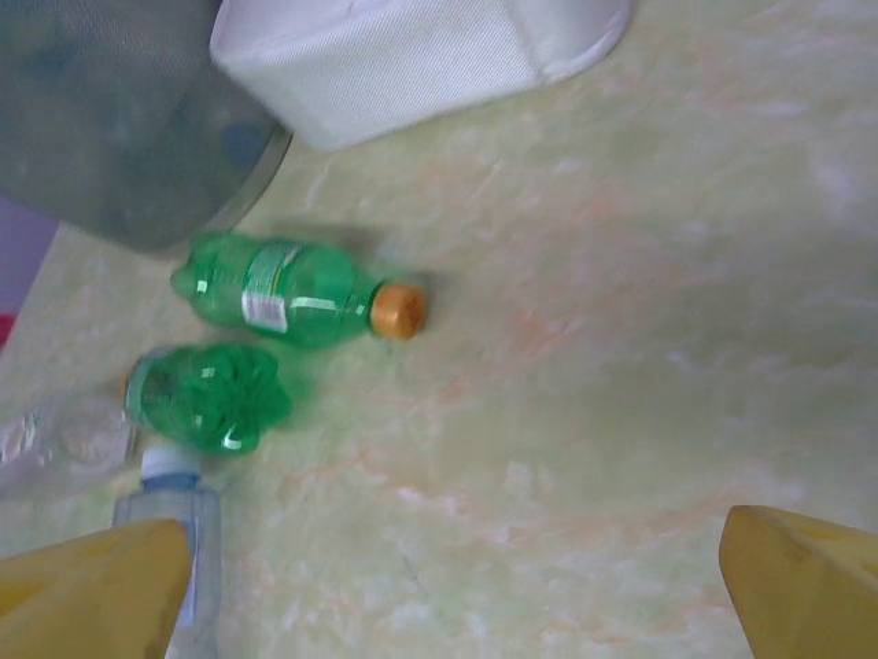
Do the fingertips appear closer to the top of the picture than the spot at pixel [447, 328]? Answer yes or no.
No.
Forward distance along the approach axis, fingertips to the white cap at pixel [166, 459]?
Approximately 19 centimetres.
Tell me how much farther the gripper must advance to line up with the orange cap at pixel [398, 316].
Approximately 18 centimetres.
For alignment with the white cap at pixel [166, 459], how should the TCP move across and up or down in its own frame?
17 centimetres to the left, 13 centimetres down.
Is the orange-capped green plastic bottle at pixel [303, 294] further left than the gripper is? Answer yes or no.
Yes.
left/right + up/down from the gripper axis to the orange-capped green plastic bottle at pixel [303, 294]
8 centimetres to the left, 3 centimetres down.
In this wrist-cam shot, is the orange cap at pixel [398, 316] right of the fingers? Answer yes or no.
No.
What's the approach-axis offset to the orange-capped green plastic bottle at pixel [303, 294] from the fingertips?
Approximately 20 centimetres.
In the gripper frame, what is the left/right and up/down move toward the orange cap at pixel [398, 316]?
2 centimetres to the left, 4 centimetres down.
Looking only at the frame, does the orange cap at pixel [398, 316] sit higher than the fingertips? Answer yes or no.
Yes.
